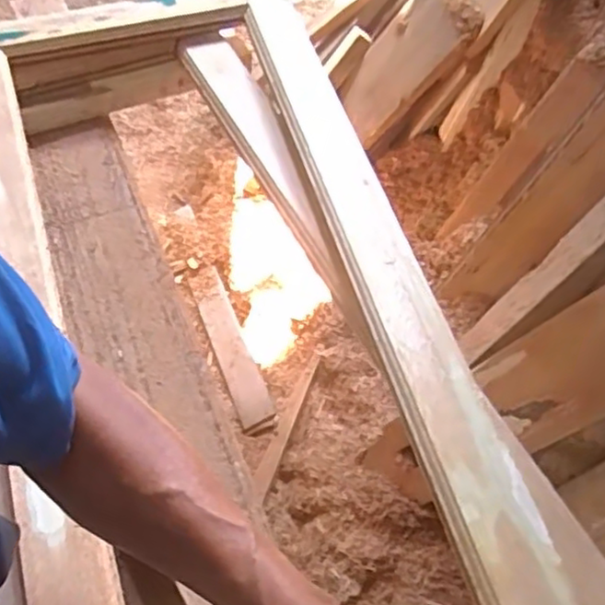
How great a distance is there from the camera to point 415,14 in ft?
4.546

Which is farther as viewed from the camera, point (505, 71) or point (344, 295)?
point (505, 71)

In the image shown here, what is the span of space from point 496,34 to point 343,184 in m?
0.637

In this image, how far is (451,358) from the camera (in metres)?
0.655

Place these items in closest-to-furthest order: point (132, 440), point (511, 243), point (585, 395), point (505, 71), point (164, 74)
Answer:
point (132, 440) < point (585, 395) < point (164, 74) < point (511, 243) < point (505, 71)

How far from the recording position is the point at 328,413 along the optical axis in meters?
1.255

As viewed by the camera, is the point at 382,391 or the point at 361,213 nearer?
the point at 361,213

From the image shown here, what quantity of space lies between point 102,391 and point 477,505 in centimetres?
33.0

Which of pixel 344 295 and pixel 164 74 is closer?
pixel 344 295

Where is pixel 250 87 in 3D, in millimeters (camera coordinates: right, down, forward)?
(-72, -285, 928)

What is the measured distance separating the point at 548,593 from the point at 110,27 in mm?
871

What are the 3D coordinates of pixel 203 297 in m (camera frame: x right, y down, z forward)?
(-0.216, -0.008, 1.465)

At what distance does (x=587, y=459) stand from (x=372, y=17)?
1016mm

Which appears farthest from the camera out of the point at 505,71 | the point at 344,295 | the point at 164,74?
the point at 505,71

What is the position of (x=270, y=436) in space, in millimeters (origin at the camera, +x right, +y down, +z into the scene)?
(-61, 250, 1243)

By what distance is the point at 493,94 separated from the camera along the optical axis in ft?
4.406

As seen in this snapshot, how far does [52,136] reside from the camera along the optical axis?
3.112 feet

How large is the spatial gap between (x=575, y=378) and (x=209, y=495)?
65.0 cm

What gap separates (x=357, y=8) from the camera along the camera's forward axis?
1.560m

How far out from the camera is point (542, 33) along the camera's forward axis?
4.113 feet

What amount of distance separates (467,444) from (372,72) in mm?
1053

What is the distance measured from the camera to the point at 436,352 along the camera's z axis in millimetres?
661

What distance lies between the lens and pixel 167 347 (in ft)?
2.502
